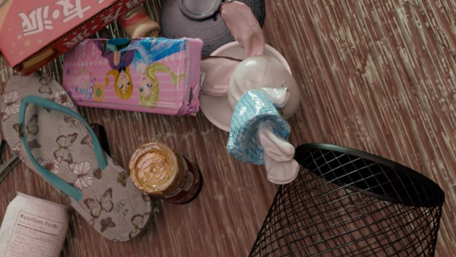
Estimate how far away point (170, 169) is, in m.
0.717
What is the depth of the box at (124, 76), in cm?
78.4
